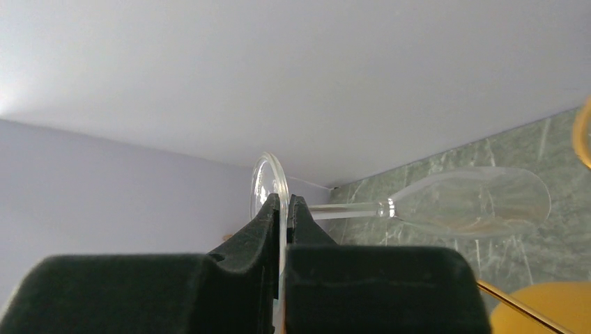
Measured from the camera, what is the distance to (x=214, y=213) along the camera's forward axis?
841mm

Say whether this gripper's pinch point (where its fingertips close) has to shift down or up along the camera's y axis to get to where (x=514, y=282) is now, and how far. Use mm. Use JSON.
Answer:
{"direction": "down", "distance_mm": 145}

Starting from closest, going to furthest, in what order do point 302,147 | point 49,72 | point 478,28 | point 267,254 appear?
1. point 267,254
2. point 478,28
3. point 49,72
4. point 302,147

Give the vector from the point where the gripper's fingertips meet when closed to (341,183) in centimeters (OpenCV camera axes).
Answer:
(13.0, 3.5, 77.2)

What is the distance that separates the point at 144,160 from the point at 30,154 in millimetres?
240

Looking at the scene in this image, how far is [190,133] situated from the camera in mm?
686

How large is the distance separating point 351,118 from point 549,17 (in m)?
0.287

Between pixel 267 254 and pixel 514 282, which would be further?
pixel 514 282

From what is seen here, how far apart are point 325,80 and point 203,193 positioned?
21.89 inches

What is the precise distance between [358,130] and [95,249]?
0.666 m

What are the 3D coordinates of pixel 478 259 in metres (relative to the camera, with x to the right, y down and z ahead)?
(0.281, 0.149, 0.474)

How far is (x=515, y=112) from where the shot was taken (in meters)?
0.433

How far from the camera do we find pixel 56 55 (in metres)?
0.442

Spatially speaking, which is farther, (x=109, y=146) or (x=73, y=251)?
(x=109, y=146)

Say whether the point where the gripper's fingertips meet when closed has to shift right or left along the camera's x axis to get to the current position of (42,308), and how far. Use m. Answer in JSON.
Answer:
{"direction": "left", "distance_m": 0.020}

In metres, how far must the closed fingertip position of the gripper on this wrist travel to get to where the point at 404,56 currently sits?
0.283

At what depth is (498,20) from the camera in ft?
0.948

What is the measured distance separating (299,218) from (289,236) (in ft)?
0.043

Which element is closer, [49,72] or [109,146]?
[49,72]

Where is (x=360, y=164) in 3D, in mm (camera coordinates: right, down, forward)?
(145, -3, 734)

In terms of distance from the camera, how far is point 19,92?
574 millimetres

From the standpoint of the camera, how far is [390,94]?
1.427 ft

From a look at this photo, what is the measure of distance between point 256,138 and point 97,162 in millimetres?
424

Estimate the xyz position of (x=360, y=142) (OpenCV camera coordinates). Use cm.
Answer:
(12.1, -4.7, 61.2)

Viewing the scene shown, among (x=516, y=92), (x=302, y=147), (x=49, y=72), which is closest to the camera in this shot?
(x=516, y=92)

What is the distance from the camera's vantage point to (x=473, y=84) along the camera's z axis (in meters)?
0.386

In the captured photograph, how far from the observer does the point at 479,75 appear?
369 mm
